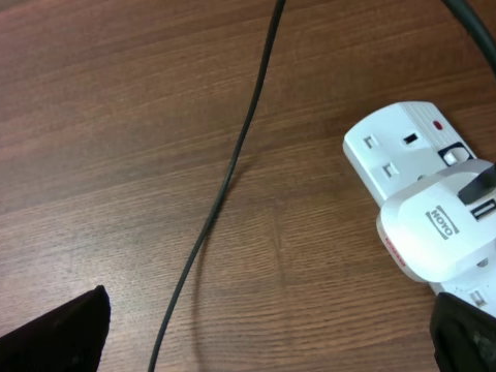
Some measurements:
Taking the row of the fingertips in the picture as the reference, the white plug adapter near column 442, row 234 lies above it.
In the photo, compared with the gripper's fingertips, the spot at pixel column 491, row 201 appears higher.
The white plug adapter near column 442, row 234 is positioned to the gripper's right.
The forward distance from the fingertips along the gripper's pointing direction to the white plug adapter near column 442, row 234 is 2.6 inches.
